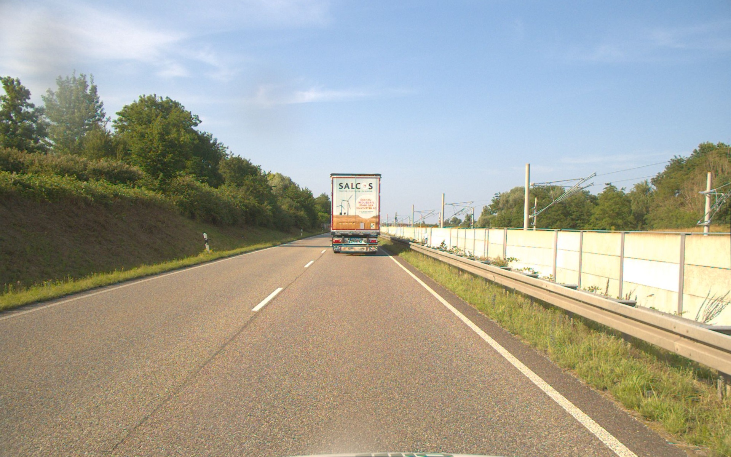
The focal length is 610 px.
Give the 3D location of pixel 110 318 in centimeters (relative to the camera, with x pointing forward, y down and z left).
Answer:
(975, 141, 413)

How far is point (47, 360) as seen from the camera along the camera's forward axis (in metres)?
6.75

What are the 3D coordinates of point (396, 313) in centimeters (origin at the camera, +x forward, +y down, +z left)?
(1087, 150, -45)

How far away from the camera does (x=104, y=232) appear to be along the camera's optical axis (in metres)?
24.9

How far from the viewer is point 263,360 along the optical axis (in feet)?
23.0

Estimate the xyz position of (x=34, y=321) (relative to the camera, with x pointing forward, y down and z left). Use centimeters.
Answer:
(933, 140, 511)

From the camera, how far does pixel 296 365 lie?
265 inches

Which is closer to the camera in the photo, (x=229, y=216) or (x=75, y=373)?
(x=75, y=373)

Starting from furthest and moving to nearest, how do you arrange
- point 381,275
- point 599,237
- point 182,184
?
point 182,184, point 599,237, point 381,275

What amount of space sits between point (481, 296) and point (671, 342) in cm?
664

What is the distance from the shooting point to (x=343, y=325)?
949 cm

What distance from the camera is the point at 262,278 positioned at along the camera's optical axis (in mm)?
17202

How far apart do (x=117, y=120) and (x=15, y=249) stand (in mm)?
64422

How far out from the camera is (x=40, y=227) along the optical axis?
20.6 meters

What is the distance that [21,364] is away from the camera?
654 cm

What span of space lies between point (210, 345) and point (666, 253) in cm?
2069

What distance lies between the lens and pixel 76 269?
63.1 feet

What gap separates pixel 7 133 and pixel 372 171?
3731 centimetres

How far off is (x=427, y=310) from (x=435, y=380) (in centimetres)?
518

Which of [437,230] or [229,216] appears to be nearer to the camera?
[229,216]

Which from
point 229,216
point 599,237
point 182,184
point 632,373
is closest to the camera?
point 632,373

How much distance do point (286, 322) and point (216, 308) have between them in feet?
6.35
